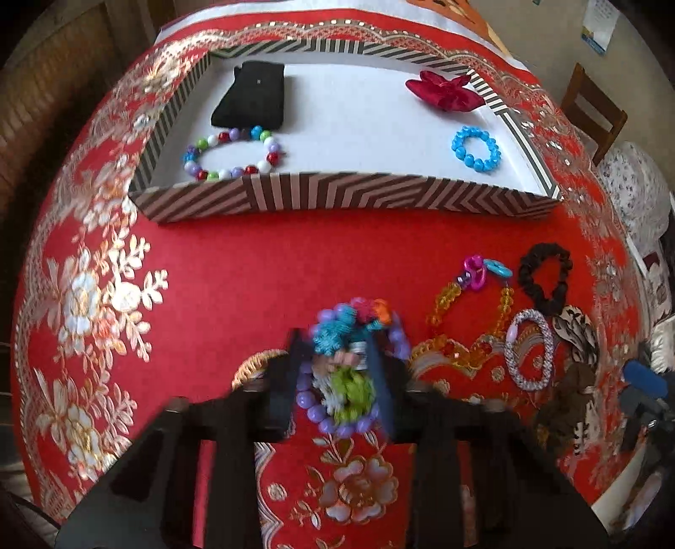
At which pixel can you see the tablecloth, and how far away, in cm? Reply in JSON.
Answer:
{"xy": [220, 270], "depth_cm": 14.6}

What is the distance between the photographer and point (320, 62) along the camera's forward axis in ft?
0.764

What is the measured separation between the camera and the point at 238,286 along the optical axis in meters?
0.144

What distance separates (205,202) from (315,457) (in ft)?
0.521

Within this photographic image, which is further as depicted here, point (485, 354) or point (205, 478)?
point (485, 354)

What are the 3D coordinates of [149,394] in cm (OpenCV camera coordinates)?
(-11.2, 7.1, 11.7)

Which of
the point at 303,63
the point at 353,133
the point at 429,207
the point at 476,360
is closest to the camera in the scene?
the point at 476,360

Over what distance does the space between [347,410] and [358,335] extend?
40mm

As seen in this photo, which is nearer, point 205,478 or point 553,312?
point 205,478

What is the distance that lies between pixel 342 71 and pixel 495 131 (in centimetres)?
18.9

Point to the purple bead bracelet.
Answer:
(338,380)

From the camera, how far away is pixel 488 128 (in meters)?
0.226

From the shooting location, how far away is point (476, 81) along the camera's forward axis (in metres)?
0.224

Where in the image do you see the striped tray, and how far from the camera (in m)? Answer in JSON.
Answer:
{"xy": [338, 197], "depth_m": 0.150}

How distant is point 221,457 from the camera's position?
0.159ft

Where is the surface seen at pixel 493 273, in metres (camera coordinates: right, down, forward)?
(0.114, -0.003, 0.160)

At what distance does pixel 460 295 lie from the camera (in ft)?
0.502

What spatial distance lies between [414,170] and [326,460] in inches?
8.14

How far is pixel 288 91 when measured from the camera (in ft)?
0.686

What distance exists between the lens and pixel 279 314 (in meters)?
0.141
